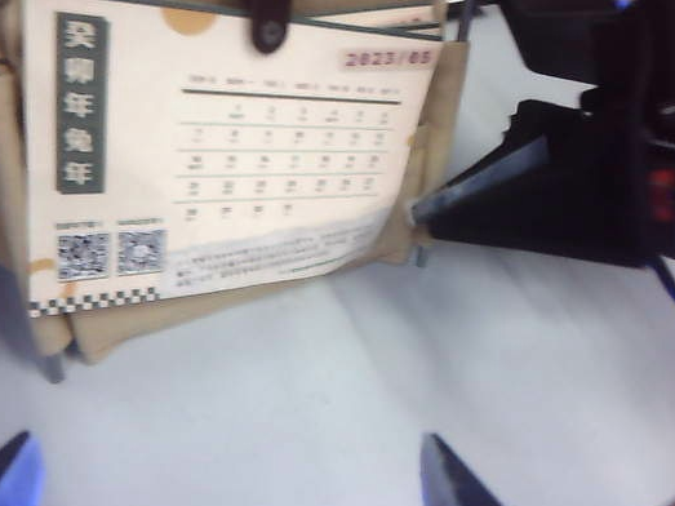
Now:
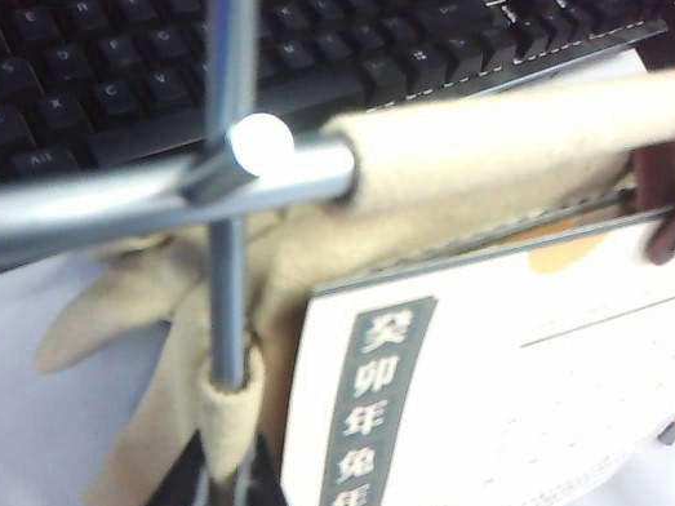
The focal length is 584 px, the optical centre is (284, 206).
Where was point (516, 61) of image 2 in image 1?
hidden
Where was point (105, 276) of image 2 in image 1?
hidden
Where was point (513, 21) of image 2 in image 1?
out of view
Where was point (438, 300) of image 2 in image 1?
moved
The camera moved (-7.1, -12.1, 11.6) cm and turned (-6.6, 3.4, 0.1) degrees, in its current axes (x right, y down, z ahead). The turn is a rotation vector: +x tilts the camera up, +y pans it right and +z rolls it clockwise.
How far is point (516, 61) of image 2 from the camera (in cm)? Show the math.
Match in image 1: hidden, so can't triangulate
Estimated depth ≈ 28.1 cm
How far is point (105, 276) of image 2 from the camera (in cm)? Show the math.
Match in image 1: hidden, so can't triangulate
Estimated depth ≈ 17.8 cm
